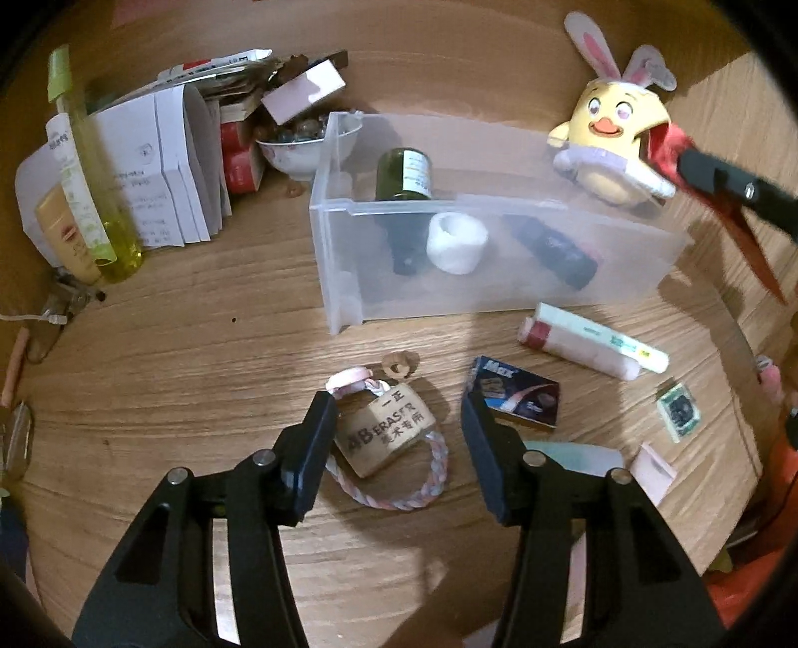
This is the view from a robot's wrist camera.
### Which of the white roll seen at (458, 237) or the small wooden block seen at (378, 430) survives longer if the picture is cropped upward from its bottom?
the white roll

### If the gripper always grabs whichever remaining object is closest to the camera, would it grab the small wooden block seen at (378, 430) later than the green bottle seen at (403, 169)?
no

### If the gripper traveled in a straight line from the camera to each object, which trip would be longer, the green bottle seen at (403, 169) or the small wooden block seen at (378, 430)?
the green bottle

